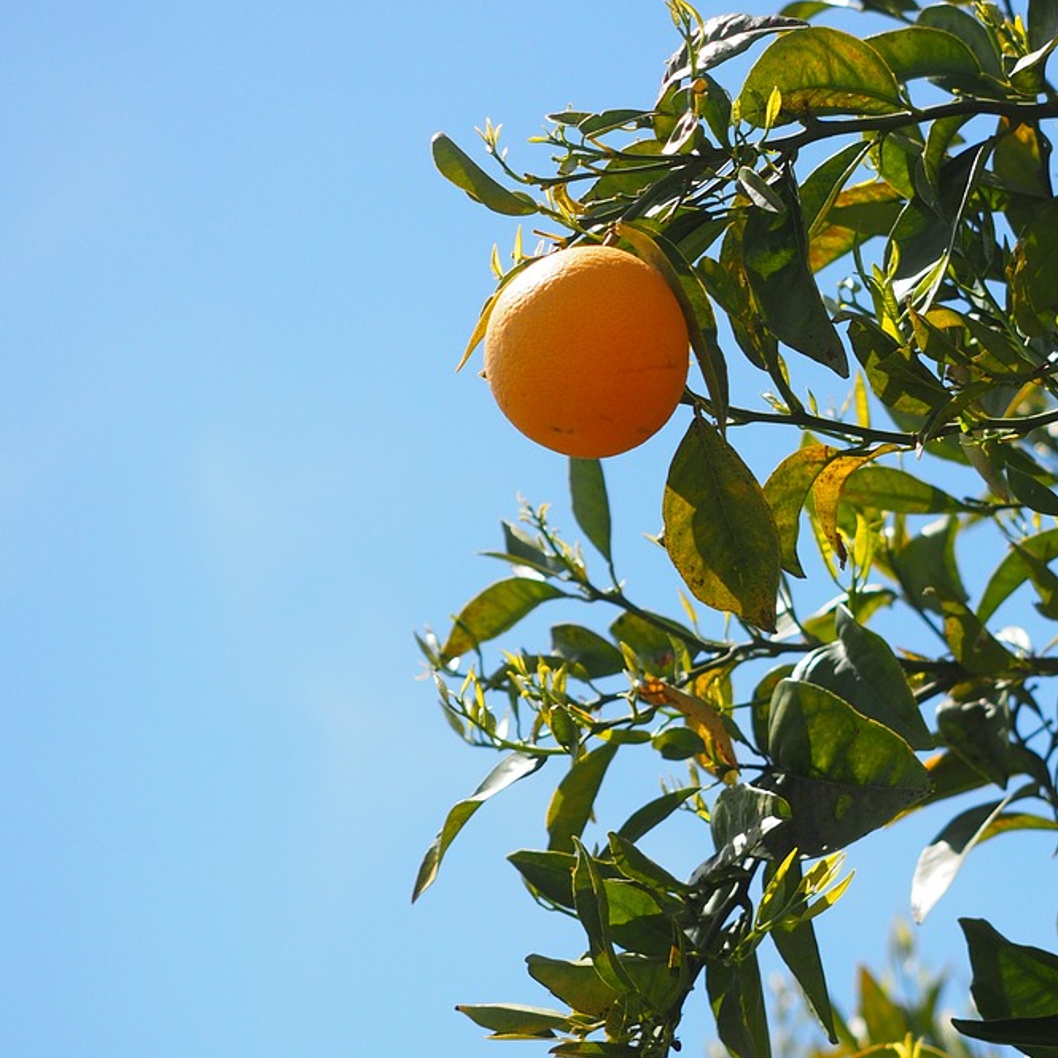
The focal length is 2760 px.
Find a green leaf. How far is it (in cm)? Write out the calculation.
Location: (721, 529)
Edges: (691, 425), (756, 629)
Apparent size = √((756 - 691)² + (629 - 425)²) = 214 px
Physical size ≈ 7.7 cm
Depth = focal length × physical size / apparent size = 2760 × 7.7 / 214 = 99.3 cm
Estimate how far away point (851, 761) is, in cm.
98.0
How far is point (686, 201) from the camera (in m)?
0.988
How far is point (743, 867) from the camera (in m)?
1.005
